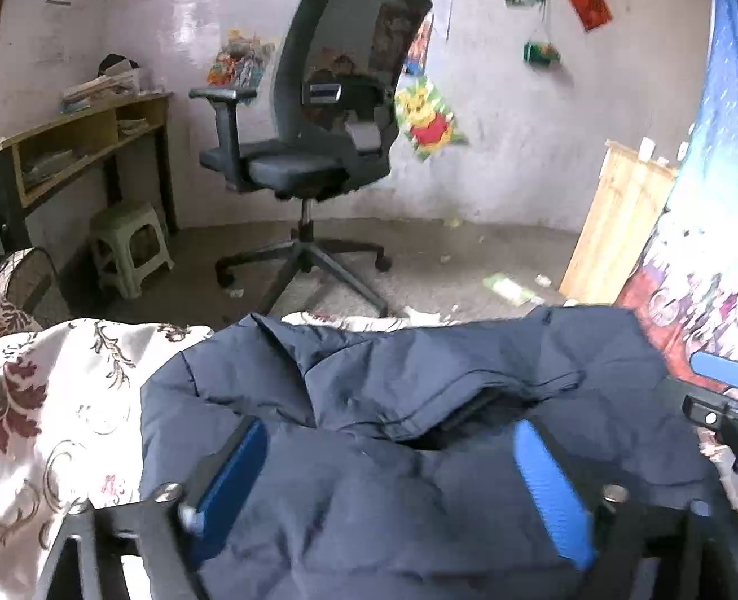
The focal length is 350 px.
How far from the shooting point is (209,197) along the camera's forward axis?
1.480 metres

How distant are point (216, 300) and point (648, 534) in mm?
1230

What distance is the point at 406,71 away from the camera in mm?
1334

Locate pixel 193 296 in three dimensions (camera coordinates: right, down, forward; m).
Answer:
(-0.629, -0.023, 1.129)

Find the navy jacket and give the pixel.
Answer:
(387,454)

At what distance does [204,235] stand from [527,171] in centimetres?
174.6

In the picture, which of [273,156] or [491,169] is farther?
[491,169]

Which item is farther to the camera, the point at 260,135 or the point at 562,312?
the point at 260,135

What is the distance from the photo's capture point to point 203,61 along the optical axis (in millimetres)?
1098

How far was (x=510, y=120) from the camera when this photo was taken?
1546 mm

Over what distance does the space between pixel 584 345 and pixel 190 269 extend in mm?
1340

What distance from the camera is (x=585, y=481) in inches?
2.67

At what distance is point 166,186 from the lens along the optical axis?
135.9 centimetres

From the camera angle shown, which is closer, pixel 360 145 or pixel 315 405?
pixel 315 405

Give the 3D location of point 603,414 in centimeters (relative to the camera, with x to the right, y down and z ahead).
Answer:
(20.5, 9.7, 24.0)

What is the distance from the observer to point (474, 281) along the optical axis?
1375mm

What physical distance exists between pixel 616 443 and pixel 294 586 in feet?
0.881

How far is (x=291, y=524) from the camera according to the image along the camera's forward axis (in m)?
0.166
